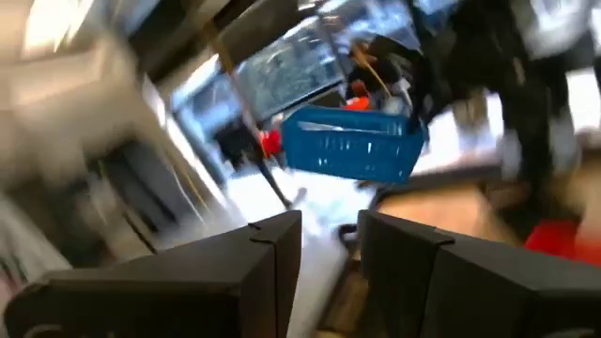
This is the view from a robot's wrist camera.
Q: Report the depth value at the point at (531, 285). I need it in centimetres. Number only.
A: 4.3
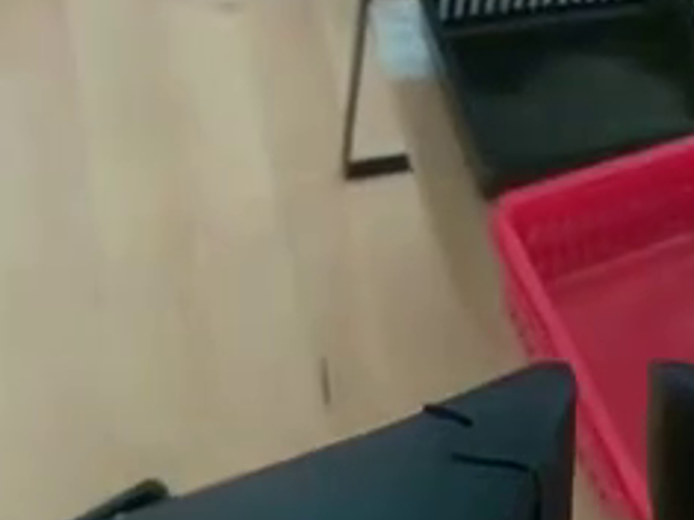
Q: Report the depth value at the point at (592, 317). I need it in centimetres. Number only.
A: 35.9
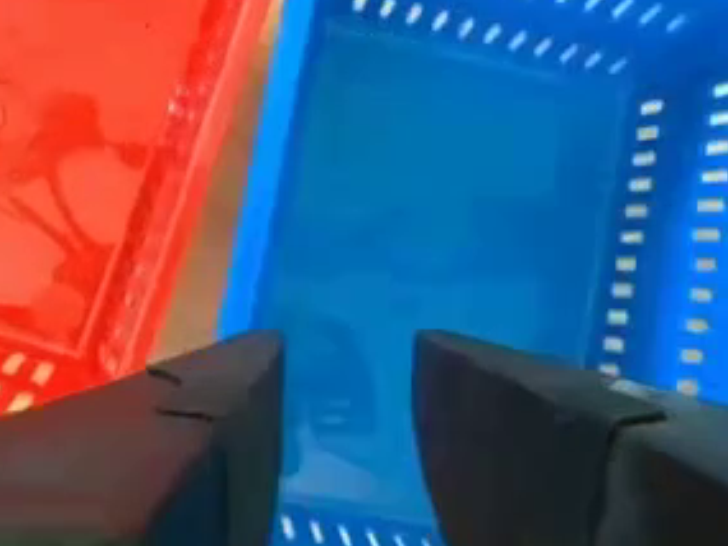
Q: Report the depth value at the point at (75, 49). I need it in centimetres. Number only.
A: 22.0
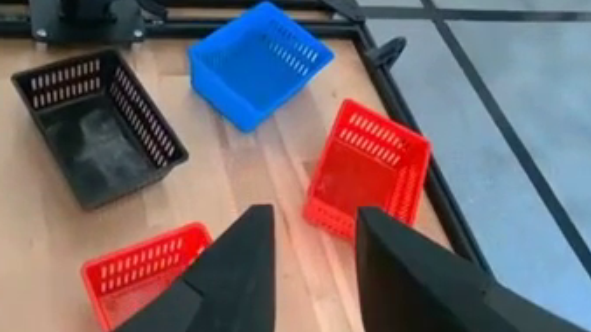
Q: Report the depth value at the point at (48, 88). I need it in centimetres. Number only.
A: 54.9
